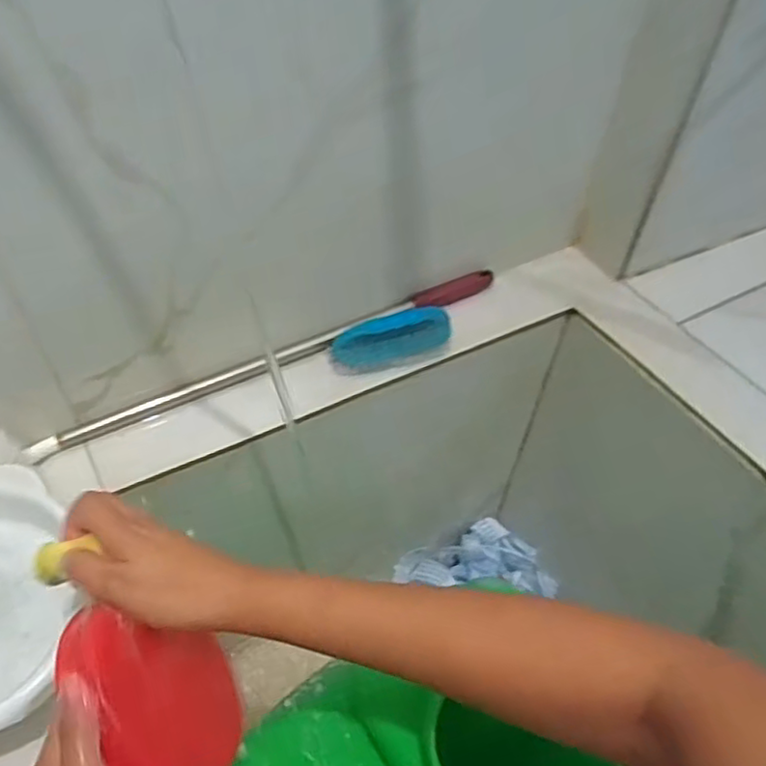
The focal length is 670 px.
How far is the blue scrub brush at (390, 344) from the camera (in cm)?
68.3
